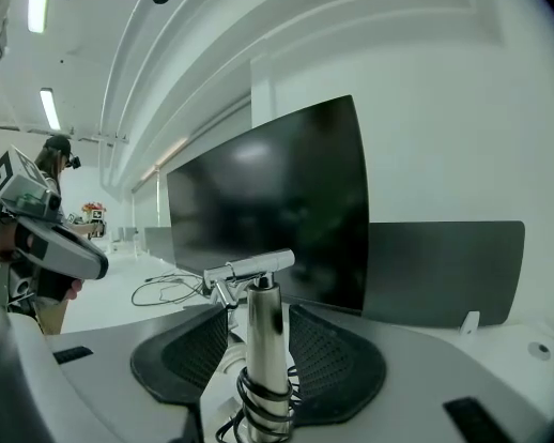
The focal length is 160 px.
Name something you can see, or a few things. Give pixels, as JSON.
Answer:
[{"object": "lamp", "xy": [265, 362]}]

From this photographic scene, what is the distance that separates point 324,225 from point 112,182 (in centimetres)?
424.9

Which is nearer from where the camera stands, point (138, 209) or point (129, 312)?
point (129, 312)

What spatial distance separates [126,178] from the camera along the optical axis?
2160 mm

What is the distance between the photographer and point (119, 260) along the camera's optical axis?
34.93 inches

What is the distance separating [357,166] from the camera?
0.223m

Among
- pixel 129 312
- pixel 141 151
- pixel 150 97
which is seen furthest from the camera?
pixel 141 151

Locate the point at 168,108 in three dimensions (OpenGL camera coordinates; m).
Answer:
(-0.864, 0.945, -0.992)

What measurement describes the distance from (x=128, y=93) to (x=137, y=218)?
7.946 ft

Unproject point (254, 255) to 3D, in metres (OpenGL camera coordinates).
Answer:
(-0.048, -0.072, -0.337)

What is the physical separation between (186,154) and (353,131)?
4.749 ft

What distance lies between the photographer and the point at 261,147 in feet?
0.978

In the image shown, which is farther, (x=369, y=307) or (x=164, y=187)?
(x=164, y=187)

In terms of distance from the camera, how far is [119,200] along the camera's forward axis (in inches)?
102.30

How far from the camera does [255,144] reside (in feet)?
1.000

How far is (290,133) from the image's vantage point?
267 millimetres

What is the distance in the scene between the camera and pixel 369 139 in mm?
387

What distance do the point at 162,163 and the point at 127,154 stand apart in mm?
713
